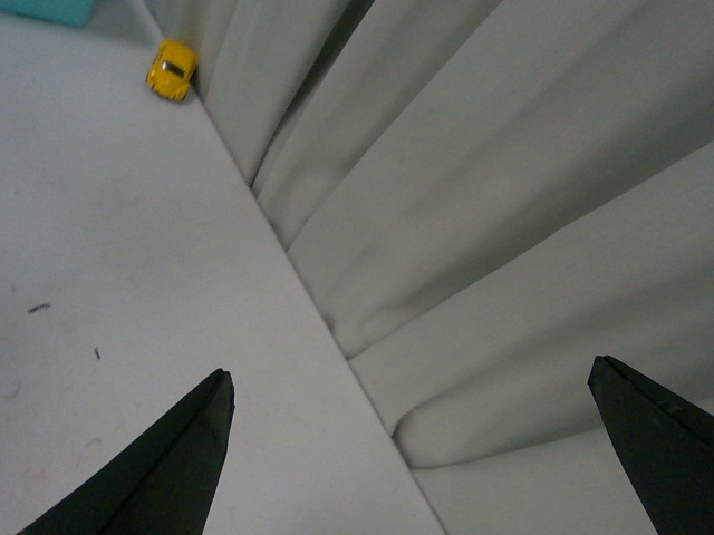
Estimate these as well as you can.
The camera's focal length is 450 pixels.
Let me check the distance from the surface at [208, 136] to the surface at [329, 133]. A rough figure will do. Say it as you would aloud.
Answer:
twenty-one centimetres
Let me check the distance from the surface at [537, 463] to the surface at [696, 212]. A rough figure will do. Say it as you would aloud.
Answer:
twenty centimetres
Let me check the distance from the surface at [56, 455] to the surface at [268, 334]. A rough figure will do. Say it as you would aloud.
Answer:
nineteen centimetres
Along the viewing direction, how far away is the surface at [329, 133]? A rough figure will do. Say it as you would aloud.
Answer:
forty-one centimetres
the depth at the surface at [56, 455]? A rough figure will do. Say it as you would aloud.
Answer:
twenty-nine centimetres
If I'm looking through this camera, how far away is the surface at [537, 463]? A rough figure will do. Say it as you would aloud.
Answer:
thirty-one centimetres
